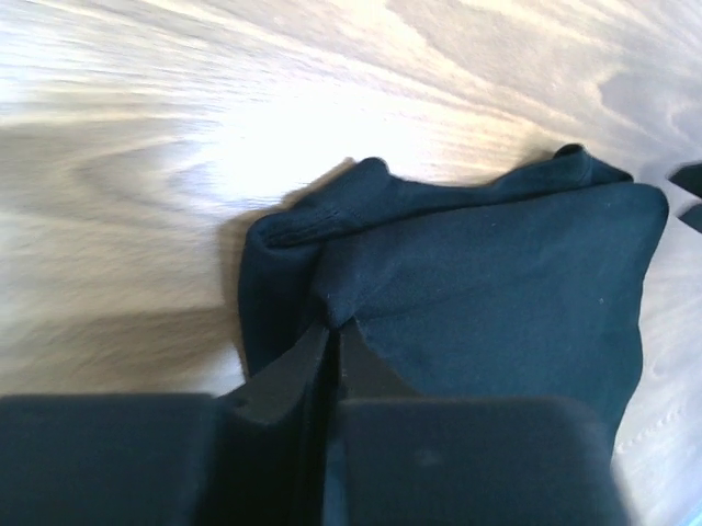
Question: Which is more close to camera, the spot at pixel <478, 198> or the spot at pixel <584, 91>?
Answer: The spot at pixel <478, 198>

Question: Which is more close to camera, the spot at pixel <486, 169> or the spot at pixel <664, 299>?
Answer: The spot at pixel <486, 169>

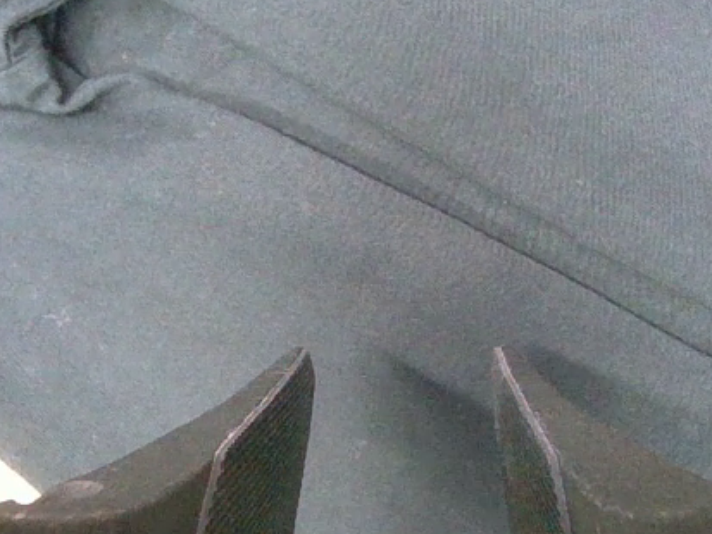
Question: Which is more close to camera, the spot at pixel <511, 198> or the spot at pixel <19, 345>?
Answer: The spot at pixel <511, 198>

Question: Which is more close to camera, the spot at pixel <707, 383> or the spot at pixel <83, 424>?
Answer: The spot at pixel <707, 383>

